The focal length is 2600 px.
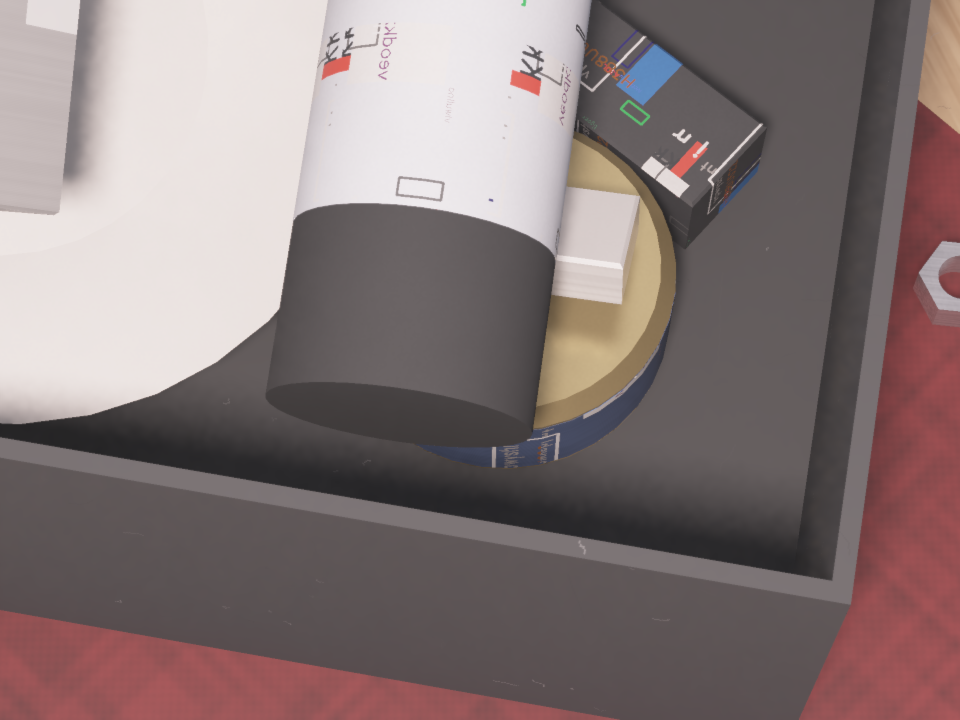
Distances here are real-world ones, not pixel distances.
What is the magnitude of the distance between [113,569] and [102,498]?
52mm

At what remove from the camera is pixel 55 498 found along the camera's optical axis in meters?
0.550

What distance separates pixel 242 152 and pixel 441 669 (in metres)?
0.139

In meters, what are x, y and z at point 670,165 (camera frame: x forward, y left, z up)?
(0.657, -0.048, 0.049)

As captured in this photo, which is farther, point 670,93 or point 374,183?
point 670,93

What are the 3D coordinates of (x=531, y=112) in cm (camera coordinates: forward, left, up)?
(57.1, -1.1, 5.4)

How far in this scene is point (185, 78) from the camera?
65.4 cm

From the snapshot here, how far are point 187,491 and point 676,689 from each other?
0.444ft

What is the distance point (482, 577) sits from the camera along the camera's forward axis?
547 mm

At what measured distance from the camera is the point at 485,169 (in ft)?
1.844

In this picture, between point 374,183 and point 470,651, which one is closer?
point 374,183

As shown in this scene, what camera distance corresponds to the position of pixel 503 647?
1.945ft

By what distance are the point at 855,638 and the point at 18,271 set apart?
8.81 inches

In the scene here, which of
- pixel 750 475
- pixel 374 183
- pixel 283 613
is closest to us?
pixel 374 183

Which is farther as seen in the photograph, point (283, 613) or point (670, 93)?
point (670, 93)

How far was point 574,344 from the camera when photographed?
0.629 m

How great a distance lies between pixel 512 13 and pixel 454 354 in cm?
7.8

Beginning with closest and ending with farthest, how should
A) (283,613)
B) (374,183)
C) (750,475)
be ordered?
(374,183), (283,613), (750,475)

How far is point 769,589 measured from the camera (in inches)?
20.49

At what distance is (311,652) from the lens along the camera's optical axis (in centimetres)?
62.7

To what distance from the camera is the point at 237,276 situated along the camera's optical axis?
0.643m

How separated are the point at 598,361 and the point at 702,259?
0.206ft

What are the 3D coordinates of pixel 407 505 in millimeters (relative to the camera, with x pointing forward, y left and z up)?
(651, 18, -36)
